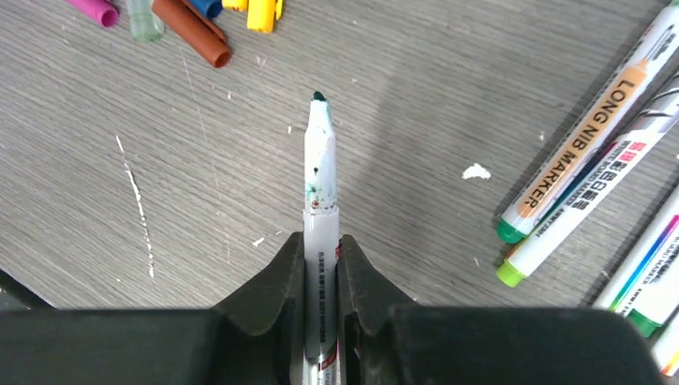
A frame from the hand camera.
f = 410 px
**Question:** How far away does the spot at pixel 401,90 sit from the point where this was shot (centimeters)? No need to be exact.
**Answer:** 17

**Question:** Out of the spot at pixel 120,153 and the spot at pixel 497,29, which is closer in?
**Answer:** spot at pixel 497,29

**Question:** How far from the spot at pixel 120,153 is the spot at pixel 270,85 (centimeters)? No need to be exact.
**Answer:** 10

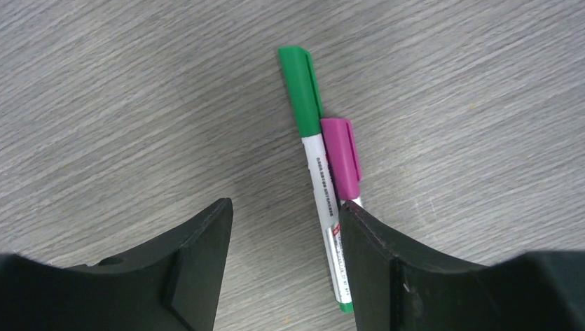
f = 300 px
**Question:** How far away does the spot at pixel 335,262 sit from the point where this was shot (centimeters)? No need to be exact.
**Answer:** 16

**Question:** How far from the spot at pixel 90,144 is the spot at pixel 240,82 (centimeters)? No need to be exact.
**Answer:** 9

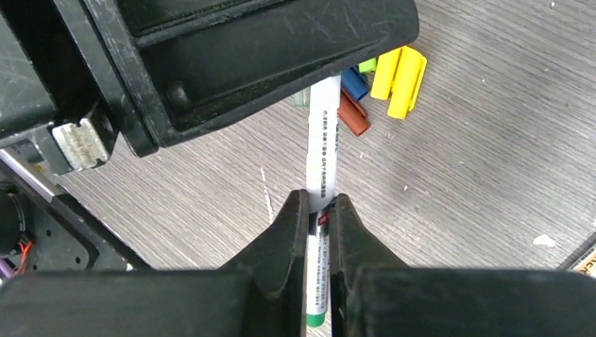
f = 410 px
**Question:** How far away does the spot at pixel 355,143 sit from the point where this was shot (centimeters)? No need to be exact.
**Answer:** 26

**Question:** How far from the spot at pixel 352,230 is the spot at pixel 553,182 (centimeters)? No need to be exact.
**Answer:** 17

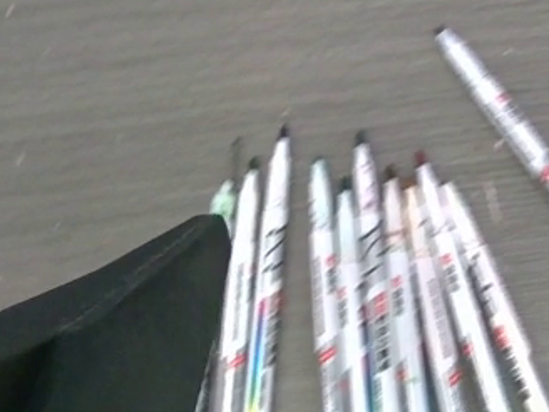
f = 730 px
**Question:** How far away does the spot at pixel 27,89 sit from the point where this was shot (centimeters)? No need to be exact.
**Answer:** 35

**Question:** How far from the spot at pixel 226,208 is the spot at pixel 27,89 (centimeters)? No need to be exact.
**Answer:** 11

